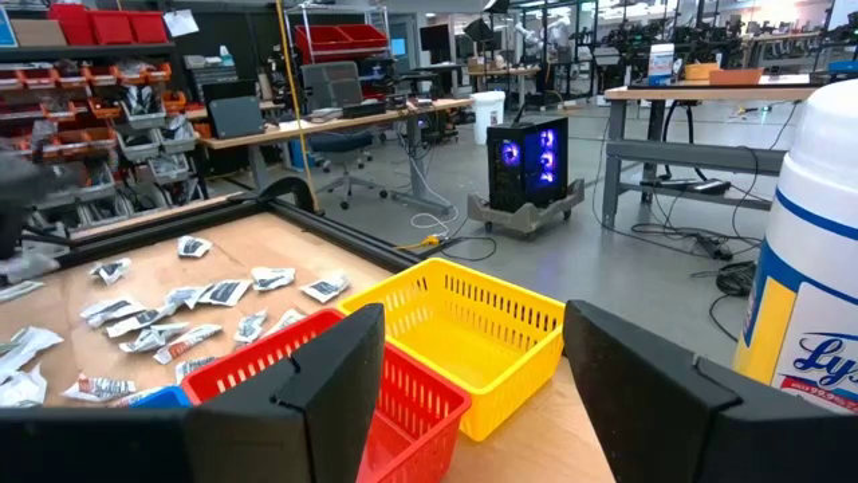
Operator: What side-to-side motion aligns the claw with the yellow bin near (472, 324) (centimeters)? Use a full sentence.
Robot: The left/right displacement of the yellow bin near (472, 324) relative to the tool tip is 2.6 centimeters right.
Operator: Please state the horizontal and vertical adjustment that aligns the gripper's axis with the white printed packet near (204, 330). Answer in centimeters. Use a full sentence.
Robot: In the end effector's frame, pointing the fingers straight at the white printed packet near (204, 330) calls for a shift of 23.0 centimeters left and 16.9 centimeters down.
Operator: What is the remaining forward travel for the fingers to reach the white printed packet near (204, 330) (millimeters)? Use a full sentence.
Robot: In the gripper's forward direction, the gap from the tips to the white printed packet near (204, 330) measures 266 millimeters.
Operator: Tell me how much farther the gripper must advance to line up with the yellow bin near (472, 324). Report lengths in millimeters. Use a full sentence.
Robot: The forward distance from the fingertips along the gripper's pointing direction to the yellow bin near (472, 324) is 232 millimeters.
